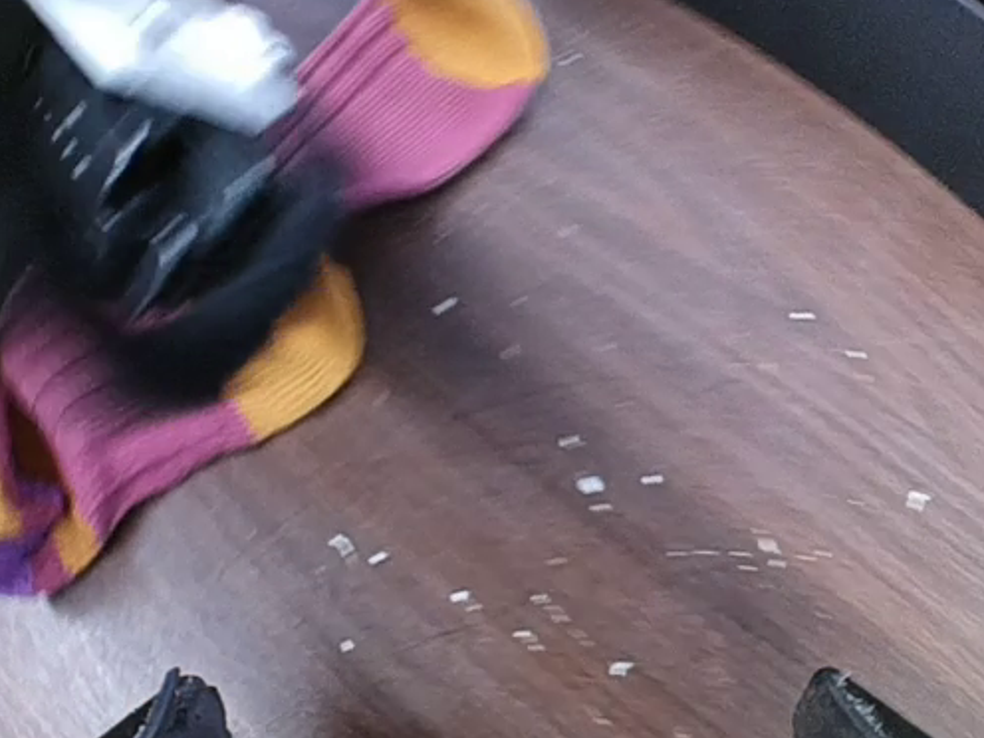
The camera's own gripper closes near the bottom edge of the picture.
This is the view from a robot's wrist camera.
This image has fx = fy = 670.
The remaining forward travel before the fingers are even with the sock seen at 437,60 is 17 centimetres.
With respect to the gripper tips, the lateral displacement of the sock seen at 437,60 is 2 centimetres to the left.
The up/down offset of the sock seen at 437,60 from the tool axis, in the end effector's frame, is 10 centimetres up.
